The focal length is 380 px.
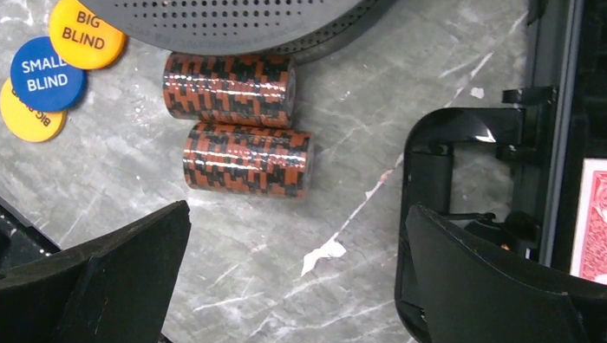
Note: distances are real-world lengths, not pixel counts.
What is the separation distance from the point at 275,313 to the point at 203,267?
0.06m

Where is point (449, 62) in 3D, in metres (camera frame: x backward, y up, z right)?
(-0.209, 0.061, 0.083)

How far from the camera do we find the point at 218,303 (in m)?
0.26

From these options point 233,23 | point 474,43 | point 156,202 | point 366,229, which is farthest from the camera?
point 156,202

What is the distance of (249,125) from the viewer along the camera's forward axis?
0.684 ft

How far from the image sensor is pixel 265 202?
0.787ft

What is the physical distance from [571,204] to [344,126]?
0.12 m

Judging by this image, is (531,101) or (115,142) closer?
(531,101)

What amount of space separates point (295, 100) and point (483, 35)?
0.11 metres

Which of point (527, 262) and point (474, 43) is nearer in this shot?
point (527, 262)

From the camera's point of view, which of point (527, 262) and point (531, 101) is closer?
point (527, 262)

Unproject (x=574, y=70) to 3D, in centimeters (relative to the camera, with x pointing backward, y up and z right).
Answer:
(-15.6, 4.3, 11.6)

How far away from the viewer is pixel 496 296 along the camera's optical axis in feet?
0.25

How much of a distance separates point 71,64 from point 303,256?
0.19 meters

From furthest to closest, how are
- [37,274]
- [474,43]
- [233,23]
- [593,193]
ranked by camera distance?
1. [474,43]
2. [593,193]
3. [233,23]
4. [37,274]

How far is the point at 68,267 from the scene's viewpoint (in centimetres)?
8.3

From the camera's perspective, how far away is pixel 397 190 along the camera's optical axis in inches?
8.86

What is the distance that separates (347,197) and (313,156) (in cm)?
3.6

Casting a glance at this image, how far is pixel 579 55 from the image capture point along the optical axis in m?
0.16

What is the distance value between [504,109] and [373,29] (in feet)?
0.28

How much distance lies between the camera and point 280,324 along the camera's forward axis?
0.25 m

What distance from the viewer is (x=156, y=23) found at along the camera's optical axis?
0.17 meters

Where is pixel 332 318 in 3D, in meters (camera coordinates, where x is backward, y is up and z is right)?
(-0.245, -0.095, 0.019)
